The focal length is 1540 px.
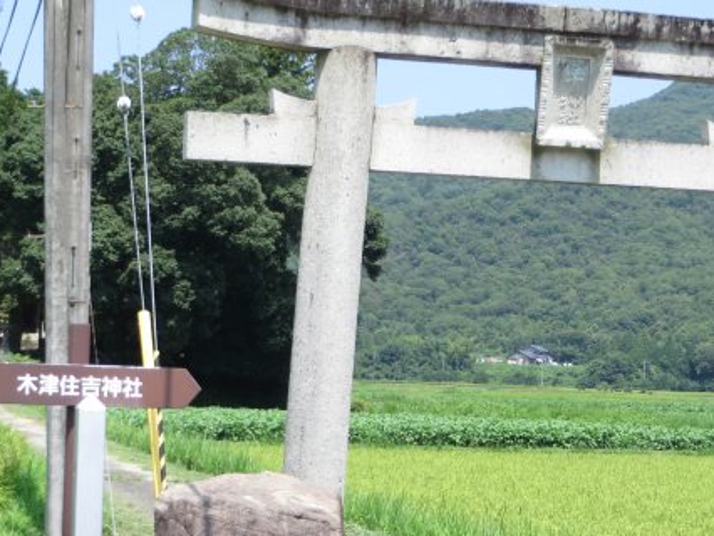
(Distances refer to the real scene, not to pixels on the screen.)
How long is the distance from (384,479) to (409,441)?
42.8 feet

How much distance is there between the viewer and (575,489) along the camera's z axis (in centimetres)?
2647

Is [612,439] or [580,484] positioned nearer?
[580,484]

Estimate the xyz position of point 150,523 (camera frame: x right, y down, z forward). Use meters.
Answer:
(-2.23, 2.75, 16.55)

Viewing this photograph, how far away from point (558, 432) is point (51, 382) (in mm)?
34068

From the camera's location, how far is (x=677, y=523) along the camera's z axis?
21114mm

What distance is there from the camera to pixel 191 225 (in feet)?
151

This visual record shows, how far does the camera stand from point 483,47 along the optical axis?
9282 mm

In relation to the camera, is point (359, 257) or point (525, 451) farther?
point (525, 451)

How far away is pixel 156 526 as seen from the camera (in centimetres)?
746

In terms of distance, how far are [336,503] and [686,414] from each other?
45516 millimetres

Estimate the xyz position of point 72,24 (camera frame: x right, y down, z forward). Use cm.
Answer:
(-220, -189, 1211)

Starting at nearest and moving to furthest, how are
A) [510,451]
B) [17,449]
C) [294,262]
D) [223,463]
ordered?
[17,449] < [223,463] < [510,451] < [294,262]

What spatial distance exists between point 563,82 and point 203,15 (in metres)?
2.25

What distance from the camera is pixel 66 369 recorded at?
7780 mm

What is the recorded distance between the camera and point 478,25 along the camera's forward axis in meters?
9.24

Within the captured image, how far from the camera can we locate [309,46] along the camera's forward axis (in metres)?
9.05

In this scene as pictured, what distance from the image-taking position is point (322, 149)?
896 centimetres

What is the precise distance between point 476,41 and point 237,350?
41.8 m

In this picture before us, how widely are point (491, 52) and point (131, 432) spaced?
24064mm

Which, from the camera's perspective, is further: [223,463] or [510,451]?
[510,451]

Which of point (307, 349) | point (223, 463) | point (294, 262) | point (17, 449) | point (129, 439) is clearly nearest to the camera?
point (307, 349)

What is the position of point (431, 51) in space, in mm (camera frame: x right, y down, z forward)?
(443, -1285, 9187)
